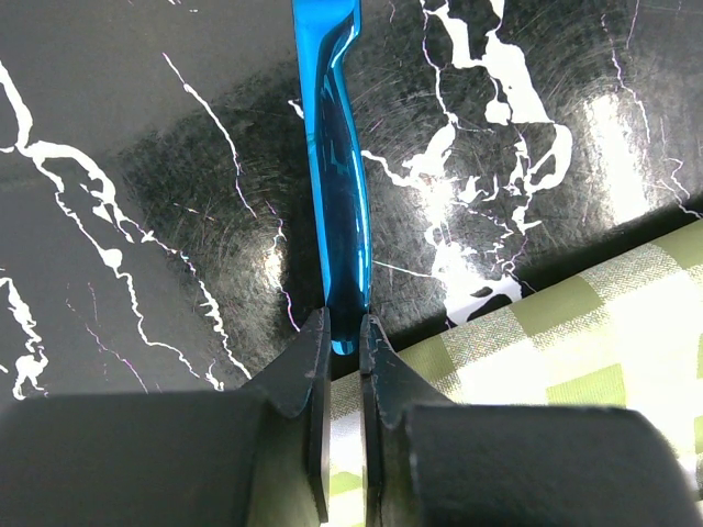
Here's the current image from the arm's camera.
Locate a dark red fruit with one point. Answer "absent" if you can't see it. absent
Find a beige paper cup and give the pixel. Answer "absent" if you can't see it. absent
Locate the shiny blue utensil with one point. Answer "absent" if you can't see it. (338,165)
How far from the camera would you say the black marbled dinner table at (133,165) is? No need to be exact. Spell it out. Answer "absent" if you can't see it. five inches
